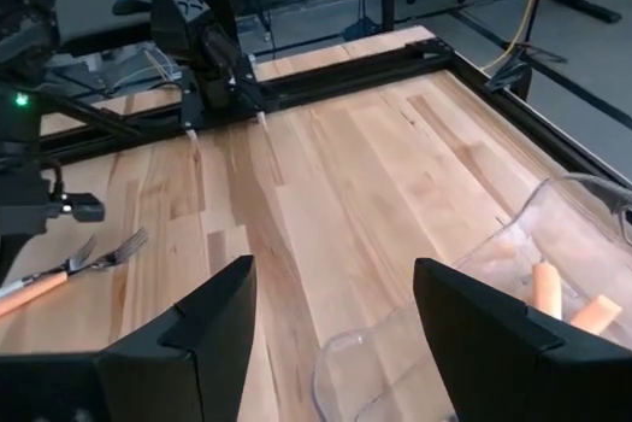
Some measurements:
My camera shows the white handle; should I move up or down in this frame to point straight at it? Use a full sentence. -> For the jaws to point directly at the white handle, the camera frame direction is down.
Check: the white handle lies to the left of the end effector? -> yes
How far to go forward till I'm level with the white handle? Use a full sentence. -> The gripper's remaining advance to be level with the white handle is 260 millimeters.
